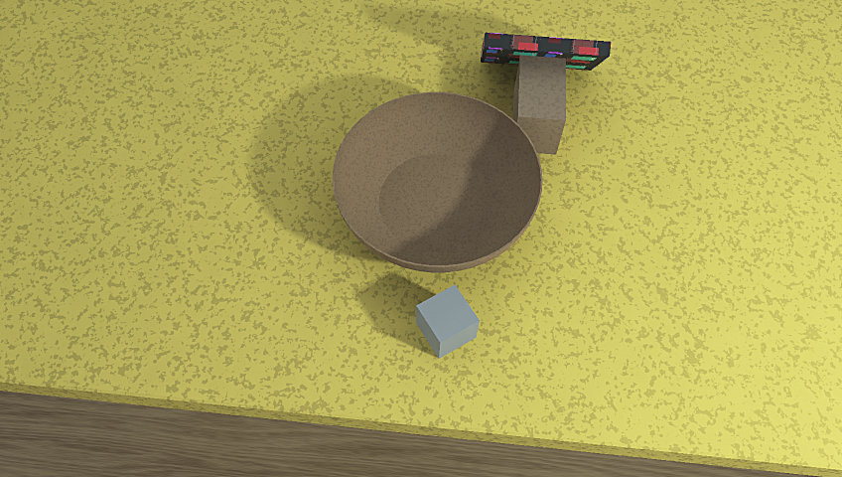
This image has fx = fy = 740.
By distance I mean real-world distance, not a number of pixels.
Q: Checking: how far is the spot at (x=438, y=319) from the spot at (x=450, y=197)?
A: 134 mm.
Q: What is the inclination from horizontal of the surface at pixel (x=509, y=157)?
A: 45°.
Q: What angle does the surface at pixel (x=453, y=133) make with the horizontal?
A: 37°.
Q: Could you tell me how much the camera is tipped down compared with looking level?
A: 61°.
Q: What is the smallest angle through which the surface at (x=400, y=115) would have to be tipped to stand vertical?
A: 29°.
